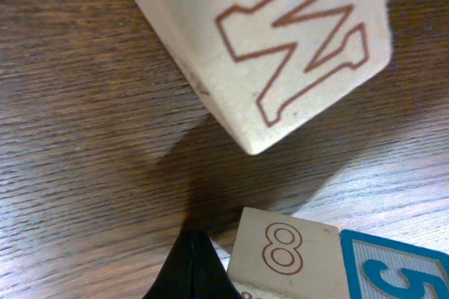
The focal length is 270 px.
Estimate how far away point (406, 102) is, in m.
0.09
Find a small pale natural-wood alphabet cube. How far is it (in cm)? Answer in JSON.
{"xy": [287, 258], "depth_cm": 7.7}
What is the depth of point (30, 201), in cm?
7.3
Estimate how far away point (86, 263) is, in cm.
8.9
